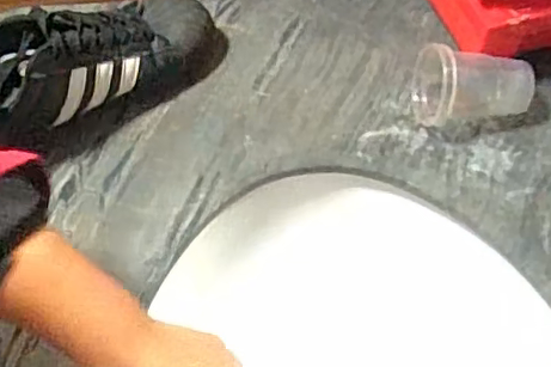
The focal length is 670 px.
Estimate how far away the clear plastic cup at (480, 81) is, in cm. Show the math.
Endpoints: (411, 86), (535, 86)
Physical size ≈ 10.4 cm
Apparent size = 535 - 411 = 124 px
Depth = focal length * physical size / apparent size = 670 * 10.4 / 124 = 56.2 cm
